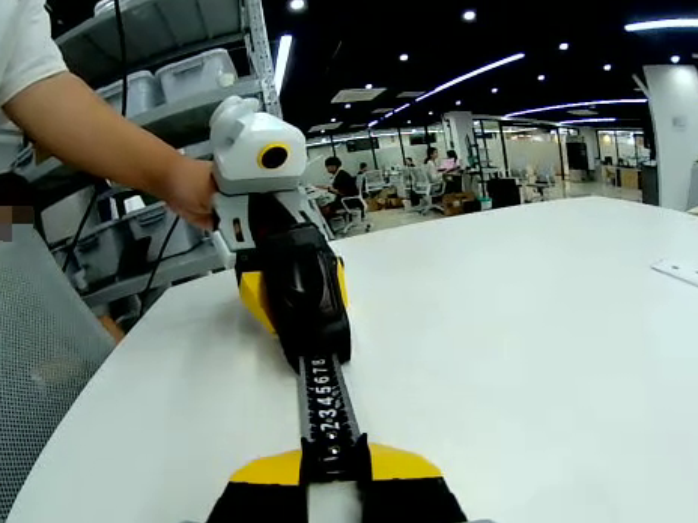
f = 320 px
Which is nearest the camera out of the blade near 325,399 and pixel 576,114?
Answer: the blade near 325,399
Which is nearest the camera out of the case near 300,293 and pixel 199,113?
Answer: the case near 300,293
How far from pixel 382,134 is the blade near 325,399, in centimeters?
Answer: 632.4 centimeters
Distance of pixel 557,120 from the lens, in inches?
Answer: 205.4 inches
